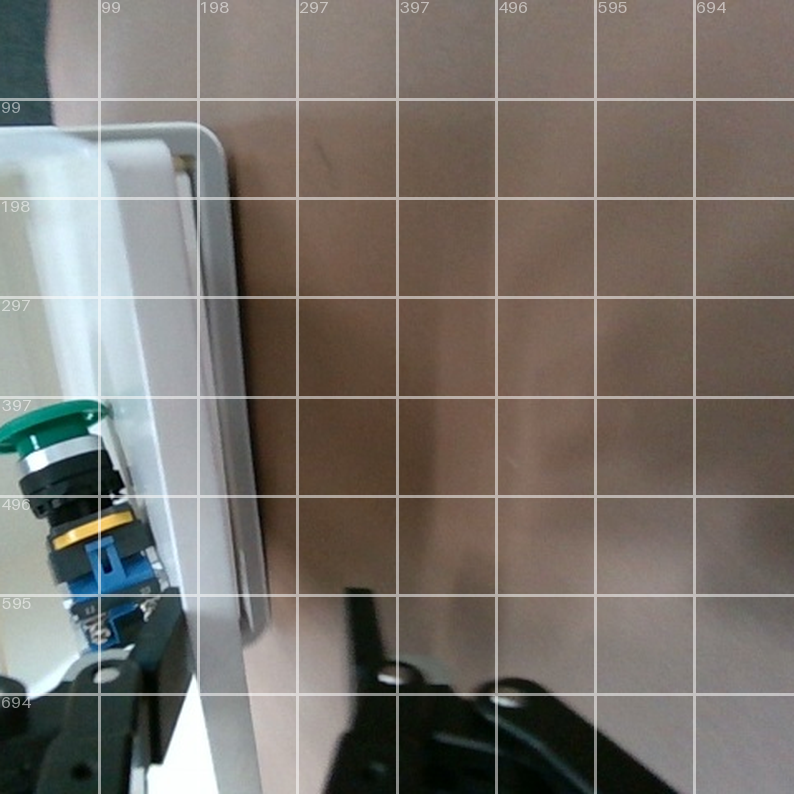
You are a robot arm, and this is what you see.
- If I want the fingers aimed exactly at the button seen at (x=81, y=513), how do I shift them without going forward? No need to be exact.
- 6 centimeters left and 2 centimeters up to line up with the button seen at (x=81, y=513).
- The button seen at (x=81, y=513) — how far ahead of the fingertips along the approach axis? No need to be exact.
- 4 centimeters forward.
